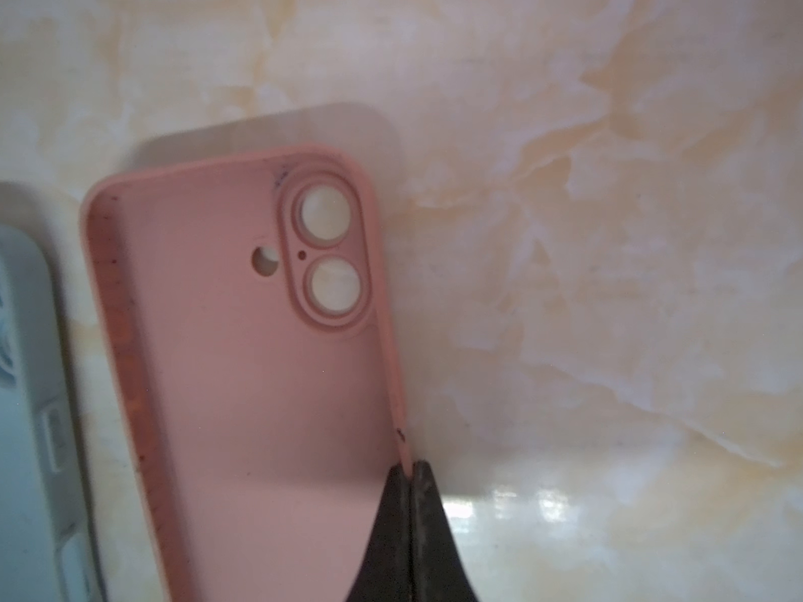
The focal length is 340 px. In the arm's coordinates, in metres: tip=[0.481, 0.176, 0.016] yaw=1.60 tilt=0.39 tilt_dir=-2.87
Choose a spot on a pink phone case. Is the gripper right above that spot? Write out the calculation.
Pink phone case: pixel (260, 385)
Spot straight below the gripper: (406, 476)
Error right in the picture ≈ -0.040 m
Error up in the picture ≈ 0.025 m
Picture right, in the arm's axes = (cos(yaw), sin(yaw)) = (cos(1.60), sin(1.60)) = (-0.029, 1.000)
Picture up, in the arm's axes = (-sin(yaw), cos(yaw)) = (-1.000, -0.029)
Move = error right × picture right + error up × picture up = -0.040 × (-0.029, 1.000) + 0.025 × (-1.000, -0.029) = (-0.024, -0.041) m
New position = tip + move = (0.481, 0.176) + (-0.024, -0.041) = (0.457, 0.135) m
Length of the move = √((-0.024)² + (-0.041)²) = 0.048 m
Lined up (within 0.02 m)? 0.048 ≥ 0.02, so no
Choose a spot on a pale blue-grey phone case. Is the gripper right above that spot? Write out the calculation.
Pale blue-grey phone case: pixel (14, 539)
Spot straight below the gripper: (406, 476)
Error right in the picture ≈ -0.125 m
Error up in the picture ≈ -0.024 m
Picture right, in the arm's axes = (cos(yaw), sin(yaw)) = (cos(1.60), sin(1.60)) = (-0.029, 1.000)
Picture up, in the arm's axes = (-sin(yaw), cos(yaw)) = (-1.000, -0.029)
Move = error right × picture right + error up × picture up = -0.125 × (-0.029, 1.000) + (-0.024) × (-1.000, -0.029) = (0.028, -0.124) m
New position = tip + move = (0.481, 0.176) + (0.028, -0.124) = (0.509, 0.052) m
Length of the move = √(0.028² + (-0.124)²) = 0.127 m
Lined up (within 0.02 m)? 0.127 ≥ 0.02, so no
